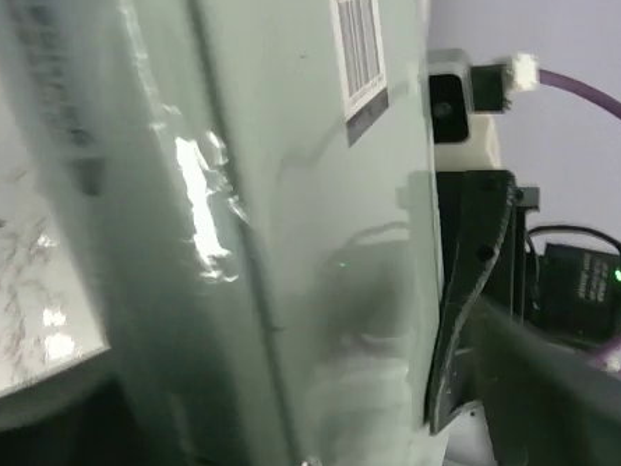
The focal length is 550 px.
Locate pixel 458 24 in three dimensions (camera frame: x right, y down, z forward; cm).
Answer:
(21.8, -30.8, 79.8)

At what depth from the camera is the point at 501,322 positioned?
0.118m

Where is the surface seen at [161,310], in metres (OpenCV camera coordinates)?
(-0.020, 0.010, 0.073)

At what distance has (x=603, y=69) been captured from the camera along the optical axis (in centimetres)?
71.0

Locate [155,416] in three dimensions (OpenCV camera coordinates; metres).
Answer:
(-0.023, 0.027, 0.081)

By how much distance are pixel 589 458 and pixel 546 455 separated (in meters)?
0.017

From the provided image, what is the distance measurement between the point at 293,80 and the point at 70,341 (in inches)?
12.28

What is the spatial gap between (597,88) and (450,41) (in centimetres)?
22.0

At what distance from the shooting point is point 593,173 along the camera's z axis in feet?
2.405

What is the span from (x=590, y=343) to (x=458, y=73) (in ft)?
0.574

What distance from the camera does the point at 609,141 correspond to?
0.718 meters

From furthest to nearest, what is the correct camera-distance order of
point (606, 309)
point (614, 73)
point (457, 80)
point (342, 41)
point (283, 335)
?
point (614, 73)
point (606, 309)
point (457, 80)
point (342, 41)
point (283, 335)

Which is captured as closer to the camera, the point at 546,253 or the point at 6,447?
the point at 6,447

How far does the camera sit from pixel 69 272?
344 millimetres

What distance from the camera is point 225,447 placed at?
0.081 meters

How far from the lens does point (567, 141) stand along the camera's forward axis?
0.745 metres

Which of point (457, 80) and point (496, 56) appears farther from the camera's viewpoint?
point (496, 56)

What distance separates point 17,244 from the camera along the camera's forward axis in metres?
0.313

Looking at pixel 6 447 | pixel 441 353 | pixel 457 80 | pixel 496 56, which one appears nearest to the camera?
pixel 6 447

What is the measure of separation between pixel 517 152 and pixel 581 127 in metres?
0.091

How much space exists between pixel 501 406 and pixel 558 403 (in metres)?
0.032

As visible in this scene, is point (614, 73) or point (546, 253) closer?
point (546, 253)

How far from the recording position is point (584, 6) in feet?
2.337
